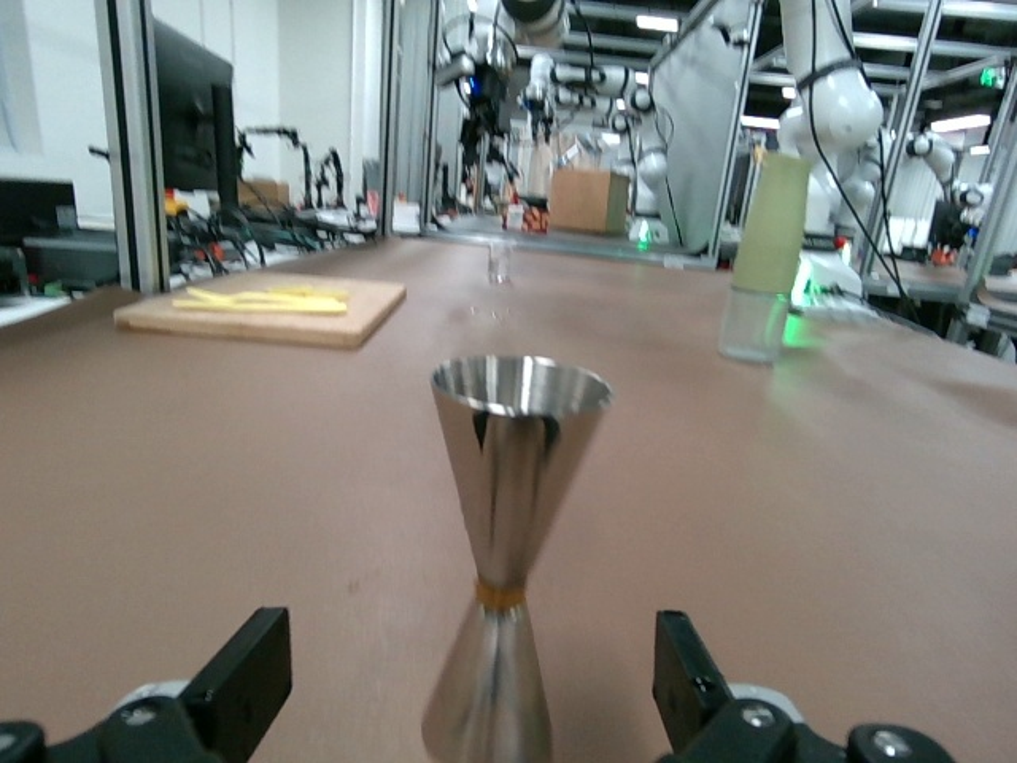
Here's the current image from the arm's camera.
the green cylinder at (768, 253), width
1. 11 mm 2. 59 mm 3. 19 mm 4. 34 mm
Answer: 2
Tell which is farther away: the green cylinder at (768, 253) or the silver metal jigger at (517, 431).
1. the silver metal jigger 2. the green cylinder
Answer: 2
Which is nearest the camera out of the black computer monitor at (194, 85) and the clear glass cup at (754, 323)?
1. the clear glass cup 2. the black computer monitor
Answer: 1
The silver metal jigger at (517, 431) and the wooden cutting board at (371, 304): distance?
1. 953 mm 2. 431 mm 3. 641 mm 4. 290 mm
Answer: 3
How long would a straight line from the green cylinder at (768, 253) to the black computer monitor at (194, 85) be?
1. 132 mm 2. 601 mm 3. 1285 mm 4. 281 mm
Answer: 3
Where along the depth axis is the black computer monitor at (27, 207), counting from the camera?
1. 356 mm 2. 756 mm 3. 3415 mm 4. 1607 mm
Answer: 2
